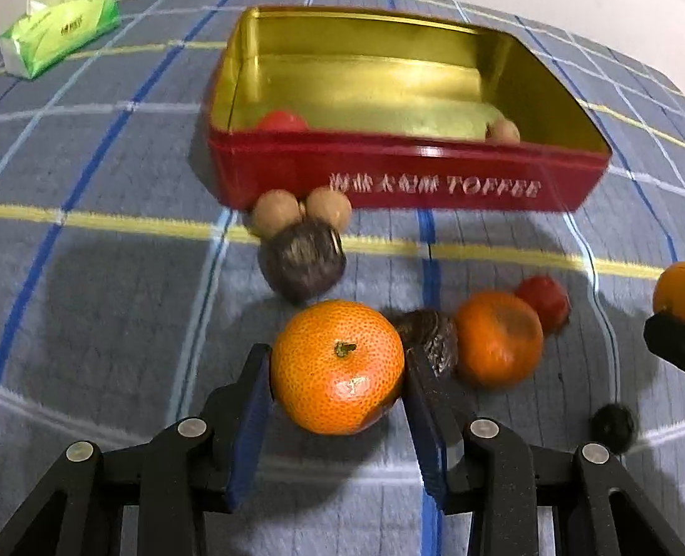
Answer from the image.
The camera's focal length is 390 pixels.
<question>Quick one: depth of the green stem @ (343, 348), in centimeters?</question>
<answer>Approximately 10.4 centimetres</answer>
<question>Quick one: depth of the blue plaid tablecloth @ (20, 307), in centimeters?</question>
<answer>Approximately 15.0 centimetres</answer>
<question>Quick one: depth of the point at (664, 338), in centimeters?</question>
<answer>Approximately 11.8 centimetres</answer>
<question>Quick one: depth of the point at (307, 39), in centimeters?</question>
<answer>Approximately 27.3 centimetres</answer>
